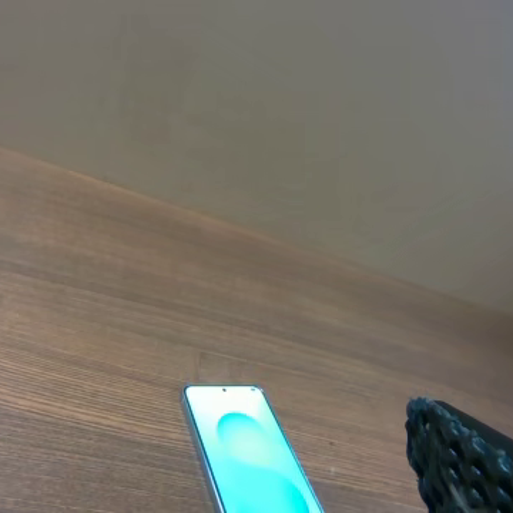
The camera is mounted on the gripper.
Q: How far away along the pointing direction is the phone seen at x=252, y=469 from the gripper fingertips? Answer in mm.
A: about 138 millimetres
Q: As viewed from the wrist camera, by how much is the phone seen at x=252, y=469 above or below the gripper's line? Answer in mm.
A: 183 millimetres down
Q: left or right for the phone seen at x=252, y=469
A: right
